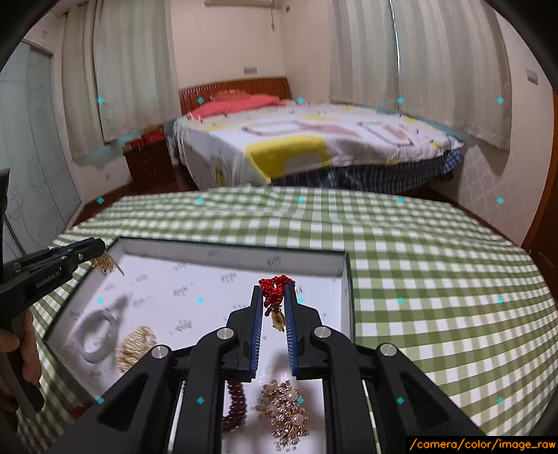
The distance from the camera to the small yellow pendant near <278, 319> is 0.125 m.
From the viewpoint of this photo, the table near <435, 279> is 0.203 m away.
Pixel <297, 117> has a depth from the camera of 0.893 m.
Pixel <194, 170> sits 1.192 m from the camera.
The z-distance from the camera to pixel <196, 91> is 1.857 m.
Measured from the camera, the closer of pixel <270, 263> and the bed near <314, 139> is pixel <270, 263>.
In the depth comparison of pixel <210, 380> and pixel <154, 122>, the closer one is pixel <210, 380>.
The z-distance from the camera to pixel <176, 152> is 2.107 m.
